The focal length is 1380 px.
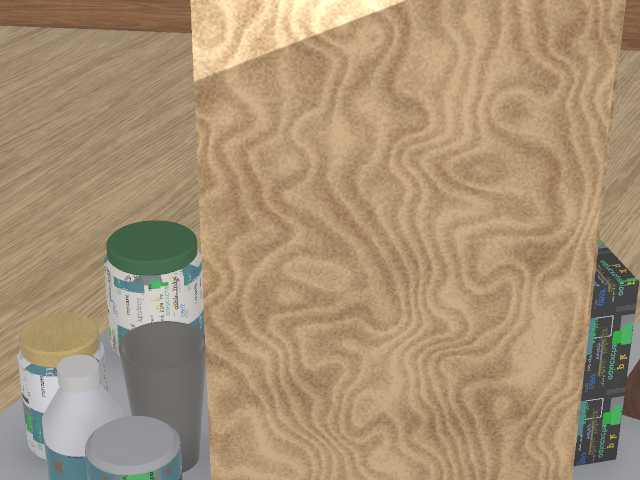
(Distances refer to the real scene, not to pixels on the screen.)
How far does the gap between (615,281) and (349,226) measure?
29.5 centimetres

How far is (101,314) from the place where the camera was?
105.01 inches

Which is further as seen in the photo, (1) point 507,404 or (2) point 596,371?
(2) point 596,371

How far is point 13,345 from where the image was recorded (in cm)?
256.9

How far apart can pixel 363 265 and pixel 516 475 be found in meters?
0.204

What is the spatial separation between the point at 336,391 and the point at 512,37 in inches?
10.36

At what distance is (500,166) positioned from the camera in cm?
84.0

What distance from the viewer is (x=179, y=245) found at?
123.2 cm

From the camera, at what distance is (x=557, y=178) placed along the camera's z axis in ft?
2.780

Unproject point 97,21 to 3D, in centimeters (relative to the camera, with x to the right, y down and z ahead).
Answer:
(-66.0, -64.8, 408.6)

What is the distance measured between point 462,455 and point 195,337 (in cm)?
26.8

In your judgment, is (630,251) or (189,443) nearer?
(189,443)

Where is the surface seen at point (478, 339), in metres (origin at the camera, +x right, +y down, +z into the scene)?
(0.103, 0.065, 0.899)

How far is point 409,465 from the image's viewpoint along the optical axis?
37.11 inches

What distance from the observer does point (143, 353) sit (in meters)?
1.119

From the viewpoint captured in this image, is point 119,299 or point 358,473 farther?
point 119,299

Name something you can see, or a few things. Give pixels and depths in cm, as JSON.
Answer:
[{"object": "jar", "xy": [152, 277], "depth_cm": 121.3}]

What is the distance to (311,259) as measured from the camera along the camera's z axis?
86.0 centimetres
